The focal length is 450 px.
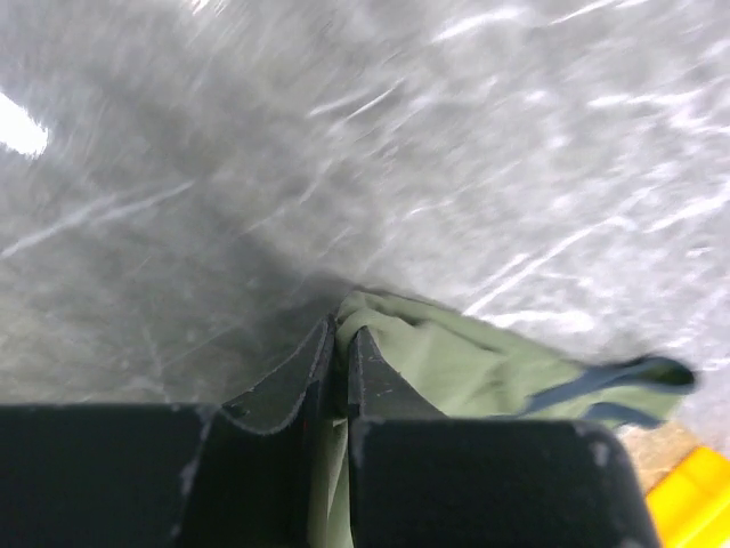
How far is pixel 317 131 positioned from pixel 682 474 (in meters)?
0.688

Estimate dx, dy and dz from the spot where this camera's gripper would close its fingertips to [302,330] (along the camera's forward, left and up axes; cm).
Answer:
(6.2, 2.3, -0.8)

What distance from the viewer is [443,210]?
0.699ft

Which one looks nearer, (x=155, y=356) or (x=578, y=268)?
(x=155, y=356)

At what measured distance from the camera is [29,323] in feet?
0.512

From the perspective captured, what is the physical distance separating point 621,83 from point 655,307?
0.678 feet

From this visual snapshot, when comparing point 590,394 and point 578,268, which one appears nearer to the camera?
point 578,268

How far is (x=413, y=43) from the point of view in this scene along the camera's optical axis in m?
0.169

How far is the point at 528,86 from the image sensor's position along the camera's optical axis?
0.657ft

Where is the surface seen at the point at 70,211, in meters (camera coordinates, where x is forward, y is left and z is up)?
(0.145, 0.097, 0.021)

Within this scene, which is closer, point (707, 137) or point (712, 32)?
point (712, 32)

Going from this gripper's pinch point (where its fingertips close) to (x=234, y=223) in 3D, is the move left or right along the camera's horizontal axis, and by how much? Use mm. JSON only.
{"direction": "left", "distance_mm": 44}

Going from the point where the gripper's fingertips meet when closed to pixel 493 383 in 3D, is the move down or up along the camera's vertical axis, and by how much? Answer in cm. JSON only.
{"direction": "down", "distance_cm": 5.3}

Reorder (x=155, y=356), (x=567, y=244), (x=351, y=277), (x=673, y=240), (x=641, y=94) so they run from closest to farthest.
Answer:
(x=155, y=356) < (x=351, y=277) < (x=641, y=94) < (x=567, y=244) < (x=673, y=240)

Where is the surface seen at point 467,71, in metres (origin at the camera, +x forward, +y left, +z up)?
(0.184, -0.043, 0.085)

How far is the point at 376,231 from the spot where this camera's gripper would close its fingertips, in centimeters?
6.7

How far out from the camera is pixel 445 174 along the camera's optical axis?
0.669 ft

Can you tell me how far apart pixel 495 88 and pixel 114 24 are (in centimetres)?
14.6

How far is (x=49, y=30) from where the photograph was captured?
122mm

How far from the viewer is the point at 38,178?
137 millimetres

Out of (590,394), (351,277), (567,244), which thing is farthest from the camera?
(590,394)

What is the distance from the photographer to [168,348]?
18.5 centimetres

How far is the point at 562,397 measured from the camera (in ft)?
1.120

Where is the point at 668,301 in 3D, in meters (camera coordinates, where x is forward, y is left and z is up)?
(0.361, -0.250, -0.020)

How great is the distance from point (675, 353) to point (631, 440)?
118mm

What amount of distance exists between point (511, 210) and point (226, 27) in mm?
159

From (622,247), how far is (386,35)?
0.221 m
